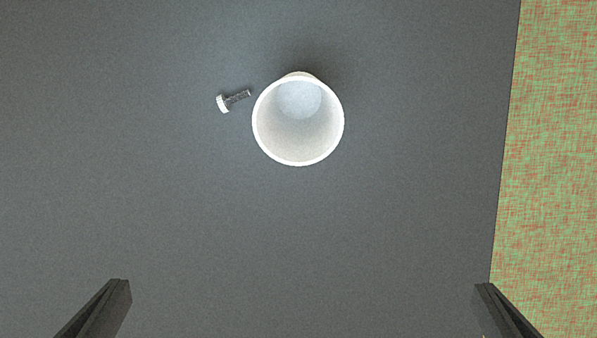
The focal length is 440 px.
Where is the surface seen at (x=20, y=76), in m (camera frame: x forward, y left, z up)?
(0.457, 0.288, 0.096)

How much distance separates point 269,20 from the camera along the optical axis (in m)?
0.43

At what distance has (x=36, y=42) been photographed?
1.459ft

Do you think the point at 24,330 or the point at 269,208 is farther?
the point at 24,330

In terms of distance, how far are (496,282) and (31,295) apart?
137.4 centimetres

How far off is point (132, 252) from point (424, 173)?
35.5 centimetres

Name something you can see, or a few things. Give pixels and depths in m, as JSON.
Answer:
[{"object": "cup", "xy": [298, 120], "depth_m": 0.463}, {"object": "bolt", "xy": [231, 100], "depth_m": 0.450}]

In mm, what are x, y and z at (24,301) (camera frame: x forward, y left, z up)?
(554, 344, -166)

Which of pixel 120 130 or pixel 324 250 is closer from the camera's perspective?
pixel 120 130

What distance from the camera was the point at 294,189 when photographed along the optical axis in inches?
19.57

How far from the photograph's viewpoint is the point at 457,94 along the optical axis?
0.46 m

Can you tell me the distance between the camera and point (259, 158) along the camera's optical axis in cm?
48.5

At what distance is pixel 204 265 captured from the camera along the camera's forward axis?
53.3 centimetres

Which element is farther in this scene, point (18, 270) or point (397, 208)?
point (18, 270)

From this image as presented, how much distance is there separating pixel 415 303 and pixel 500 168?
0.640 feet

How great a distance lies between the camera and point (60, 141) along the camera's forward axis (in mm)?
481

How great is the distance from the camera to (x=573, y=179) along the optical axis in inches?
52.77

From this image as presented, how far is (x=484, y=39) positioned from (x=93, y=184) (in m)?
0.45
